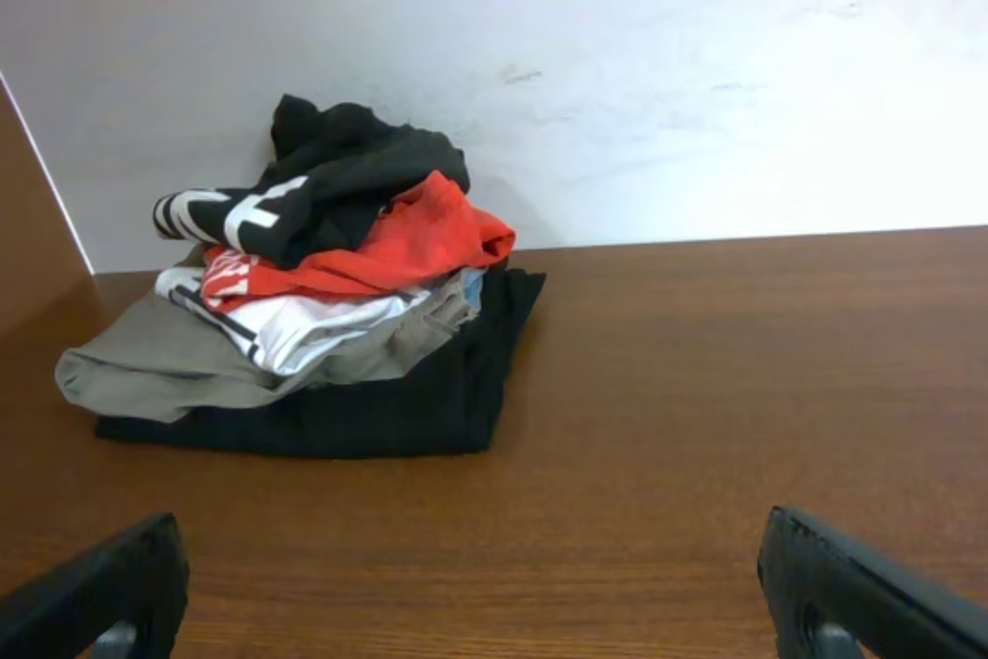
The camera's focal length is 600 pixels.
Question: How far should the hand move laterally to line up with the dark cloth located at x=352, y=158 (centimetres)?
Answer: 9 centimetres to the left

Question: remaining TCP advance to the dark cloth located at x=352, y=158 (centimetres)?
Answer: 37 centimetres

